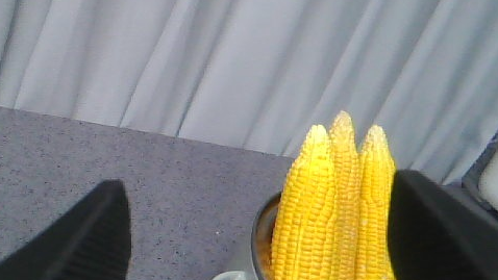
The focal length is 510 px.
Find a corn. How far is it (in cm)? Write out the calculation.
Location: (303, 255)
Edge pixels: (273, 236), (334, 238)
Apparent size = √((334 − 273)² + (238 − 236)²) = 61 px
True size ≈ 4.2 cm
Depth = focal length × true size / apparent size = 510 × 4.2 / 61 = 35.1 cm
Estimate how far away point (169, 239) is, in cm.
53.6
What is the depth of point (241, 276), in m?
0.335
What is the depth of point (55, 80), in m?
0.645
